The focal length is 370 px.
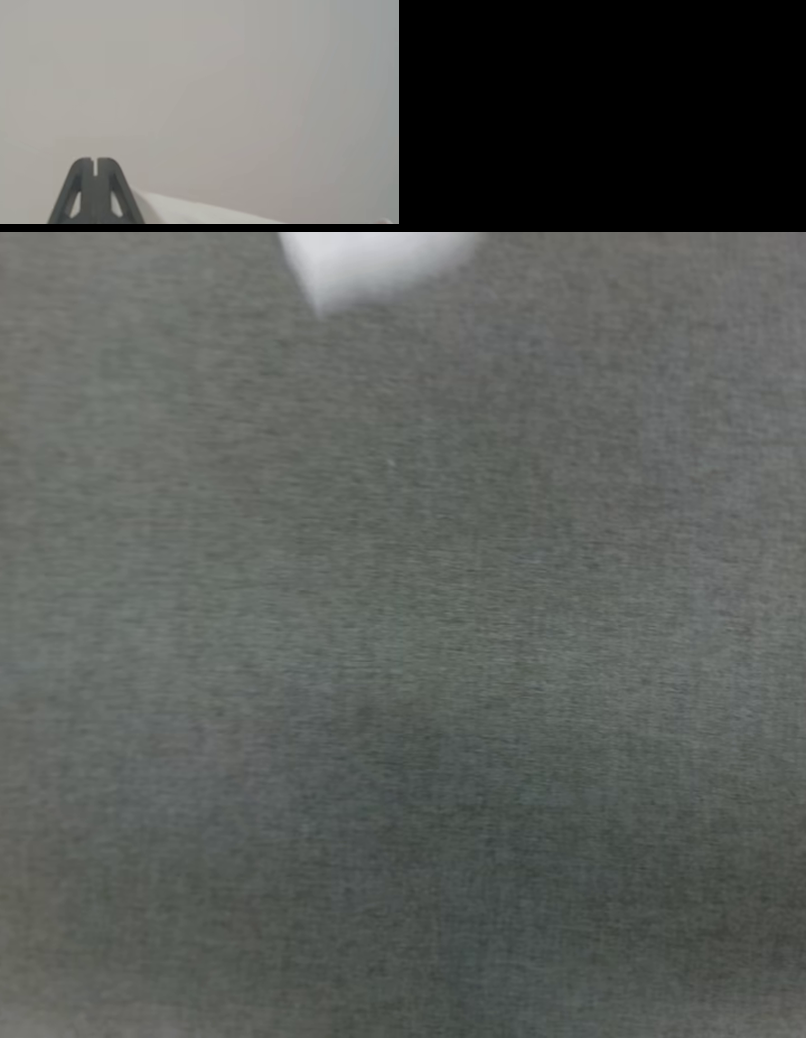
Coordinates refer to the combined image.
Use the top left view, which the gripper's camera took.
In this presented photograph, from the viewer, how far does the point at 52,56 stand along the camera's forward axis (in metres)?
0.380

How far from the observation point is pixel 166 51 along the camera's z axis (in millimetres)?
438

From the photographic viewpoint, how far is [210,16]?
1.492ft

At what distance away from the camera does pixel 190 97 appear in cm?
45.7

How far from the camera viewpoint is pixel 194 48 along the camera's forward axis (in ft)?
1.480
